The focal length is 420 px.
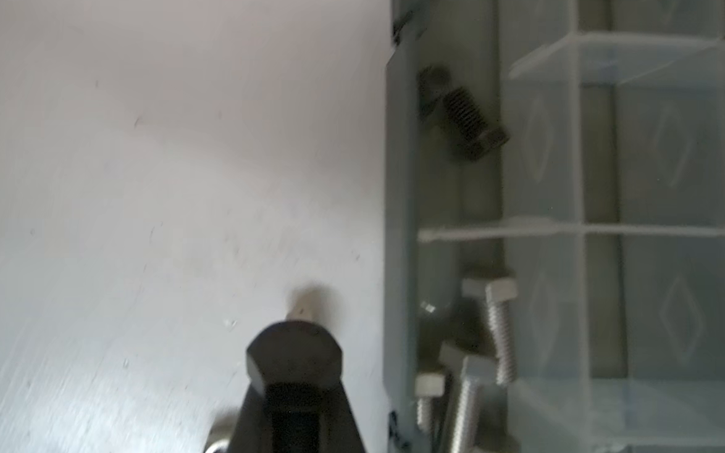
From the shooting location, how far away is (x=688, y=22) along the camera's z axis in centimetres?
20.2

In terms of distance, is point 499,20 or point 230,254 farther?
point 499,20

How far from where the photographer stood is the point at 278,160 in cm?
21.0

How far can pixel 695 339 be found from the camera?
210mm

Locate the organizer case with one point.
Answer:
(401,188)

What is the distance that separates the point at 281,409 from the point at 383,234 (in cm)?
14.4

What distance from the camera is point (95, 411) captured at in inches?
7.70

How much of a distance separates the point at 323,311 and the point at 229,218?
65mm

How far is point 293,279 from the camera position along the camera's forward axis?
21.4cm

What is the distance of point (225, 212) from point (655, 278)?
210 mm

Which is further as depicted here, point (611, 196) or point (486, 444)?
point (611, 196)

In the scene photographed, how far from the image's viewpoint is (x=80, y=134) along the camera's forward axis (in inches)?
7.39

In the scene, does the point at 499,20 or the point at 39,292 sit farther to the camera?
the point at 499,20

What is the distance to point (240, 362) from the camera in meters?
0.21

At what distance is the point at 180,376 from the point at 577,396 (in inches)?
6.71

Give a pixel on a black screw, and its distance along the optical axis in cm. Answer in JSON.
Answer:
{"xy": [294, 375], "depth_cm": 8.6}

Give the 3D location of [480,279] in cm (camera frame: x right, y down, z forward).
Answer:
(5.3, 2.1, 21.2)

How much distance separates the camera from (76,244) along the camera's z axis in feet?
0.62

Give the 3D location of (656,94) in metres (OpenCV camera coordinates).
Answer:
(0.139, -0.062, 0.219)
